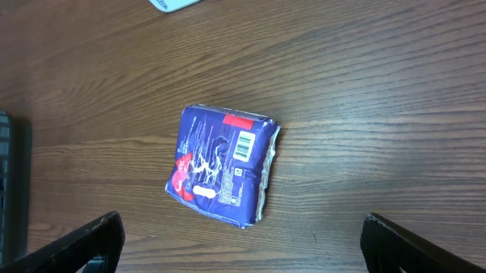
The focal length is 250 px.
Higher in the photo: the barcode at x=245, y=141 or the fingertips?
the barcode at x=245, y=141

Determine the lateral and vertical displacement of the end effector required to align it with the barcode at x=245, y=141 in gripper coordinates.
right 0.2 in and down 2.1 in

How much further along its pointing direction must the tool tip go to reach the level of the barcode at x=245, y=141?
roughly 7.2 in

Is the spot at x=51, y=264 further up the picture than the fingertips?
no

